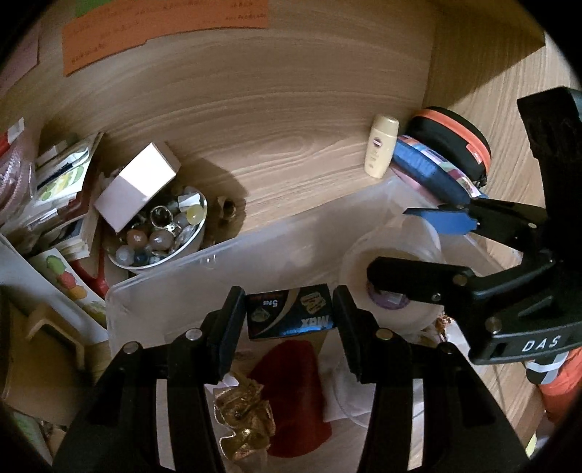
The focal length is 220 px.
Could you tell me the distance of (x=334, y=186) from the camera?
1.025ft

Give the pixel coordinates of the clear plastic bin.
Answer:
(164, 291)

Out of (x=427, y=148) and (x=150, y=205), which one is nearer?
(x=150, y=205)

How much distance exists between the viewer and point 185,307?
148 mm

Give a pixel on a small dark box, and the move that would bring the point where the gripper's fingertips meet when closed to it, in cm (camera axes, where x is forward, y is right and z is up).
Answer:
(291, 315), offset (-1.6, 0.1, -0.8)

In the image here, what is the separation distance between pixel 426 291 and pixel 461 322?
0.023 m

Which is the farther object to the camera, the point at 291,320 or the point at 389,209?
the point at 389,209

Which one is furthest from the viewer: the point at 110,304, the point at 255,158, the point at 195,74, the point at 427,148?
the point at 427,148

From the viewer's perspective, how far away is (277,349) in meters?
0.116

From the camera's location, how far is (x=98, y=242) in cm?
13.3

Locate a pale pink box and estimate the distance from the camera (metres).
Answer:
(135,186), 0.136 metres

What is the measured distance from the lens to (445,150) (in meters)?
0.263

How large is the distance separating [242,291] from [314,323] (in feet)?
0.135

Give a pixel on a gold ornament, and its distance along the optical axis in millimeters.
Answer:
(244, 418), 71 millimeters

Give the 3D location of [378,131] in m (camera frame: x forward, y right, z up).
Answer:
(0.285, 0.129, 0.152)

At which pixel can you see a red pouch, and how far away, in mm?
(295, 393), 93 mm

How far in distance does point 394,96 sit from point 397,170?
0.127m

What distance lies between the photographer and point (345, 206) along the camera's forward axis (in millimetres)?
169

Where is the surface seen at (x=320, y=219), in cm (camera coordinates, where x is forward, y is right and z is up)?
(16.2, 2.2, 1.1)

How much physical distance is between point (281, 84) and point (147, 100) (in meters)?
0.143

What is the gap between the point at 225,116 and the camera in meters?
0.203

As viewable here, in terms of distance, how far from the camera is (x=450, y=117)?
246 millimetres
